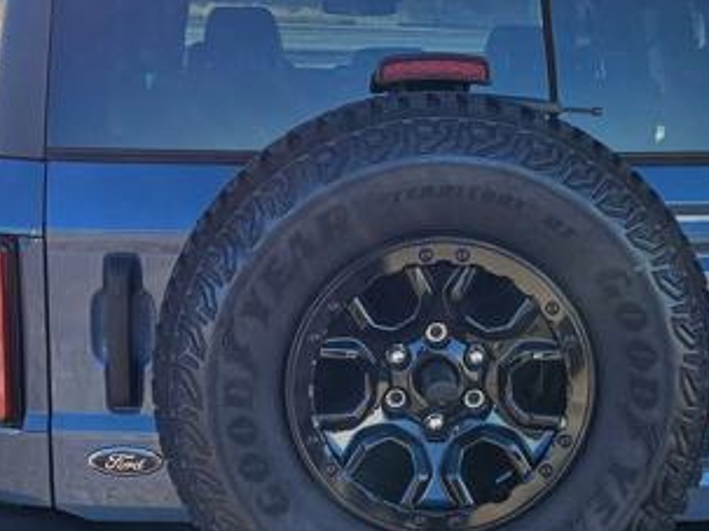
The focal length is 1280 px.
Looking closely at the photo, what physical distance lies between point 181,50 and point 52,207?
45 cm

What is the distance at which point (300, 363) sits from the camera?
221 centimetres

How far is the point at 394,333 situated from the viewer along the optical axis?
2245 millimetres

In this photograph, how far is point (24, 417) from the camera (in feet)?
8.30

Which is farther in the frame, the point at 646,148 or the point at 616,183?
the point at 646,148

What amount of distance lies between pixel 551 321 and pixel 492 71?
0.71m

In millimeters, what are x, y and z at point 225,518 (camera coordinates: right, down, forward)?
(-225, 443, 2231)

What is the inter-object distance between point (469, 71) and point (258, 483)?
0.84 metres

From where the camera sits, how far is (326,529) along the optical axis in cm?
223

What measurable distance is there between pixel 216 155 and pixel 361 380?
1.94 ft

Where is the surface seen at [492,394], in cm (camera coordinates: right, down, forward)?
(24, 23, 226)

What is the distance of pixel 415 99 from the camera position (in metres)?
2.22

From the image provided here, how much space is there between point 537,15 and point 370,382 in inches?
36.5

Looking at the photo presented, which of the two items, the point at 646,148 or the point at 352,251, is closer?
the point at 352,251

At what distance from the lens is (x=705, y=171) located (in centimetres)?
257

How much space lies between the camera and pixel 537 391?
226cm

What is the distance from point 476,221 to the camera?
7.13 feet

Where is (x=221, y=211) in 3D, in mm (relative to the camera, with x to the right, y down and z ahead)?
(-231, -93, 2221)

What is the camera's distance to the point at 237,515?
2.22 m

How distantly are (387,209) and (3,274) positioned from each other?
0.81m
